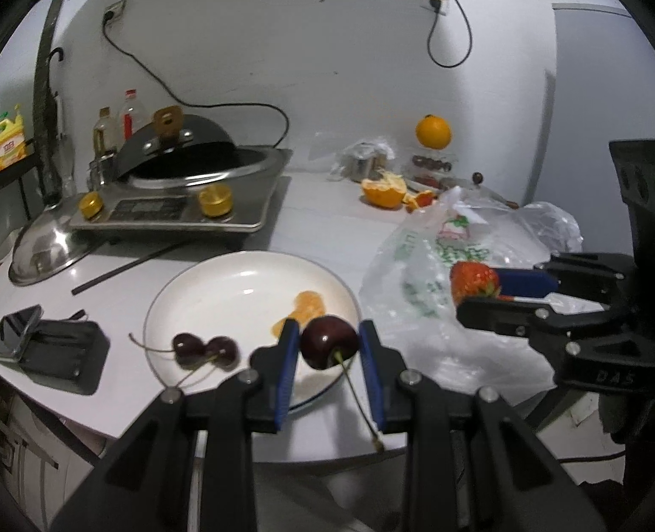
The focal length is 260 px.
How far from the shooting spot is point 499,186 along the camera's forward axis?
2.637 ft

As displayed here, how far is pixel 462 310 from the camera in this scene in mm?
125

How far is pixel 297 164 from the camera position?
0.698 meters

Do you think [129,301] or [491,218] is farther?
[491,218]

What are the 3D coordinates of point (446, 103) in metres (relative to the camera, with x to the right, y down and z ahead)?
(0.369, -0.501, 0.627)

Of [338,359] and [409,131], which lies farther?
[409,131]

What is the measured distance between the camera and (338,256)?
1.152ft

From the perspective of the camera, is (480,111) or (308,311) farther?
(480,111)

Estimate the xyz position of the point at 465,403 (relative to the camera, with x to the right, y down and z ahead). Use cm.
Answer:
(4.5, 4.4, 6.7)

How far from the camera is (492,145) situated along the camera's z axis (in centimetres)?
71.1

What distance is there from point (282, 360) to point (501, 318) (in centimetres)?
10.5

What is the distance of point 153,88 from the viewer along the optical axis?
48.6 cm

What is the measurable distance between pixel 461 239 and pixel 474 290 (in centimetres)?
27.8

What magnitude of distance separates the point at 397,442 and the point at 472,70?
95.1 cm

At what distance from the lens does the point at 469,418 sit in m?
0.062

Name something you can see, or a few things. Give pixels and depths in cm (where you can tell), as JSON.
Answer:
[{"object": "dark cherry", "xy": [329, 342], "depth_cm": 10.8}, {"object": "orange segment", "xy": [306, 307], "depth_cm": 21.9}, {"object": "black wok", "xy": [201, 162], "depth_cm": 37.4}, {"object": "black box", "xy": [44, 346]}, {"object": "steel lid", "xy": [44, 248]}, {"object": "white plate", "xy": [227, 282], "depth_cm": 25.9}]

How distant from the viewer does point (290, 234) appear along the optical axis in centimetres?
39.0

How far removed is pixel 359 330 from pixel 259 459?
117 millimetres
